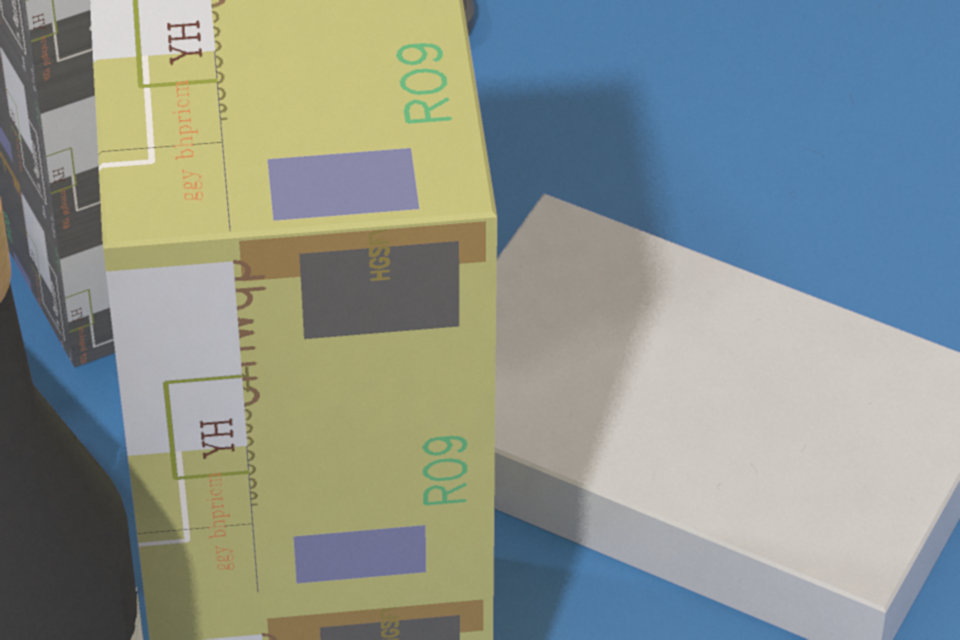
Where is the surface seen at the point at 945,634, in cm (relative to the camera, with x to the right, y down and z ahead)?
(11.1, 7.5, 80.6)

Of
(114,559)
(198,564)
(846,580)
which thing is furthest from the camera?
(846,580)

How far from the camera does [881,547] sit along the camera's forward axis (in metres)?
0.79

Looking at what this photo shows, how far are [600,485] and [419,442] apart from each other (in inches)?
5.32

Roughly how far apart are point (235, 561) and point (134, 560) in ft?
0.41

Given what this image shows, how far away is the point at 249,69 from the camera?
2.152 feet

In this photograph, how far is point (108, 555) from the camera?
2.103 ft

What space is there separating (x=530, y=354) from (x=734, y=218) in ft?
0.30

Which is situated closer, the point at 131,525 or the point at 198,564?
the point at 198,564

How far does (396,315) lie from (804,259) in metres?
0.26

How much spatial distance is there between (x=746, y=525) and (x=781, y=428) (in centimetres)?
3.2

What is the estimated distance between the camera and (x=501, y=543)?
0.82 m

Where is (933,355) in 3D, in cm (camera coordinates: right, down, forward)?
(11.2, 0.9, 83.4)

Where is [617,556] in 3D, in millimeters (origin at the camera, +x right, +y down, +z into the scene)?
(33, 57, 819)

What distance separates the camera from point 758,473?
0.81 m

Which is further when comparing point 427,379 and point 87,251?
point 87,251

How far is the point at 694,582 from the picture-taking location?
81.1 cm

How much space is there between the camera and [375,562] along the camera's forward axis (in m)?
0.71

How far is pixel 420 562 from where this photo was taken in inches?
27.88

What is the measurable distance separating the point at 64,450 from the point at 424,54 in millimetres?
106

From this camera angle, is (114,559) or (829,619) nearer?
(114,559)

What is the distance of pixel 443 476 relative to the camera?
2.255 ft

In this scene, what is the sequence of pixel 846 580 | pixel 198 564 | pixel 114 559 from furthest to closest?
pixel 846 580 → pixel 198 564 → pixel 114 559
